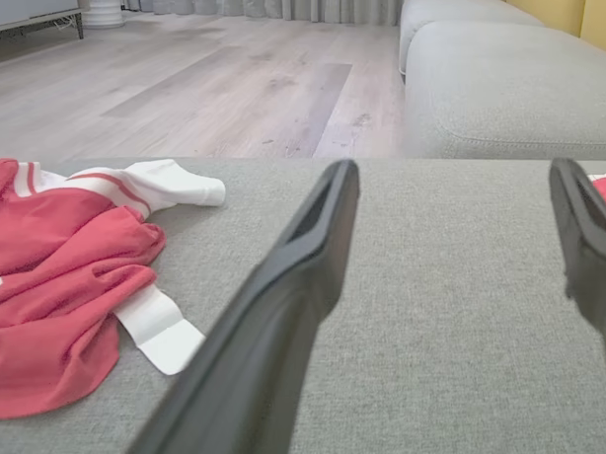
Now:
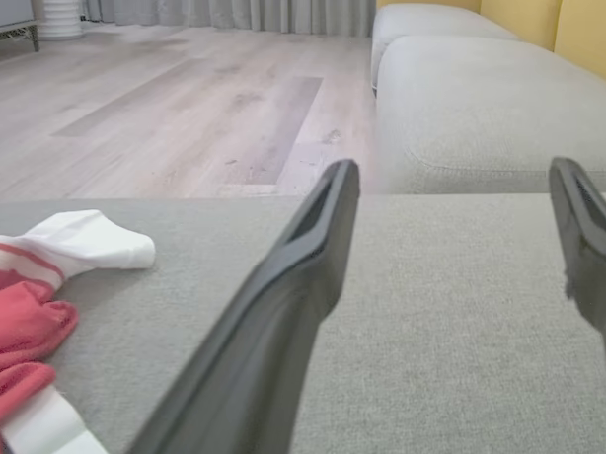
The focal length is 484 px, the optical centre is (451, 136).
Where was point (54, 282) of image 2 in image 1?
[144, 213]
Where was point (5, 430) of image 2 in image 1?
[119, 314]
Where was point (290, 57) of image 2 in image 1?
[321, 45]
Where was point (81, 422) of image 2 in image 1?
[179, 312]
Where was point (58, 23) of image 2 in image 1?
[101, 12]
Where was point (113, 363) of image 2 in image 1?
[199, 273]
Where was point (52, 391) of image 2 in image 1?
[154, 288]
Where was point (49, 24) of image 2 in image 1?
[93, 12]
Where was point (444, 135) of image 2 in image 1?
[472, 110]
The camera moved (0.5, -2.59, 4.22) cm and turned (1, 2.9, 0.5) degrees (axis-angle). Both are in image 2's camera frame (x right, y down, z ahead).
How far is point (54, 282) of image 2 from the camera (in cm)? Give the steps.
Match in image 1: (144, 213)
Lens distortion: too large to triangulate
Depth by eye ≈ 28.2 cm
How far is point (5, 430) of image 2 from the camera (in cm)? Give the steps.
Match in image 1: (119, 314)
Lens distortion: too large to triangulate
Depth by eye ≈ 19.2 cm
